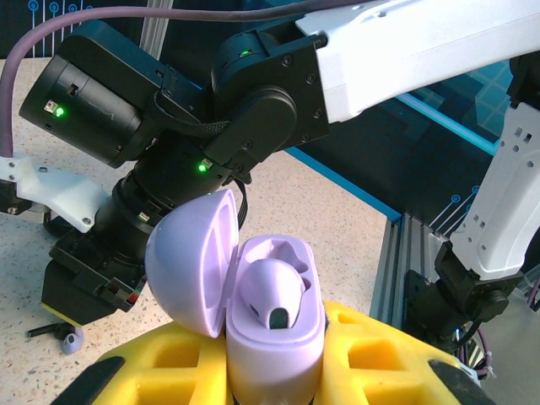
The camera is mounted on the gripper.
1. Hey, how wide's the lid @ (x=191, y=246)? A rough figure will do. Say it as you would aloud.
Nineteen millimetres.
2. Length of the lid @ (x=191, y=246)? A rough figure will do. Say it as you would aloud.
Twenty-nine millimetres.
